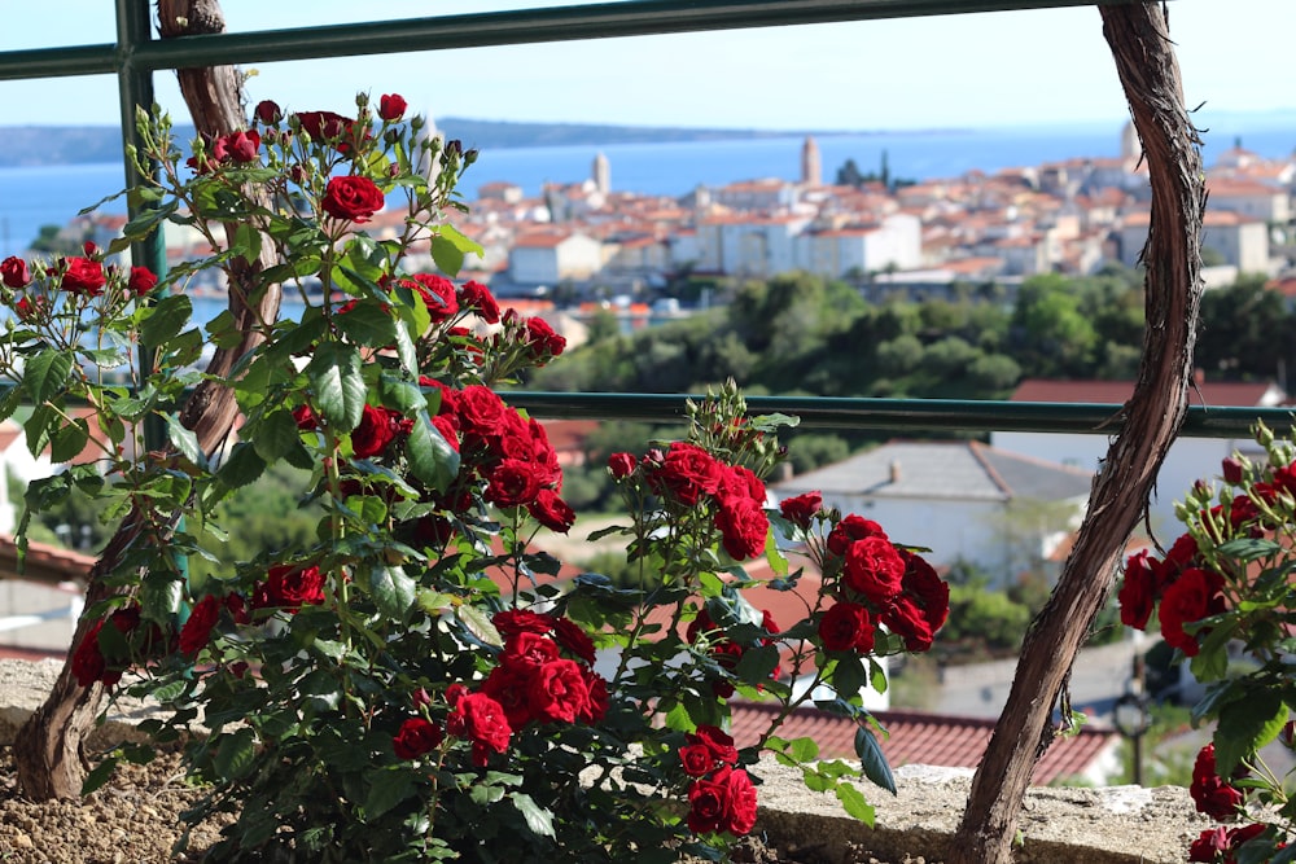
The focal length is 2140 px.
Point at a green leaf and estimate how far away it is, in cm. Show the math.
Pixel: (337, 384)
Opposite edges: (329, 342), (347, 432)
Span in the image = √((347 - 329)² + (432 - 342)²) = 92 px
Real span ≈ 6.9 cm
Distance = focal length × real span / span in the image = 2140 × 6.9 / 92 = 160.5 cm
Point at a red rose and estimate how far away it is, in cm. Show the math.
Pixel: (918, 604)
Opposite edges: (914, 650), (922, 557)
Span in the image = √((922 - 914)² + (650 - 557)²) = 93 px
Real span ≈ 7.2 cm
Distance = focal length × real span / span in the image = 2140 × 7.2 / 93 = 165.7 cm
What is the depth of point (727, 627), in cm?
166.2
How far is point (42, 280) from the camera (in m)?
1.683
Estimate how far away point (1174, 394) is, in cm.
169.6
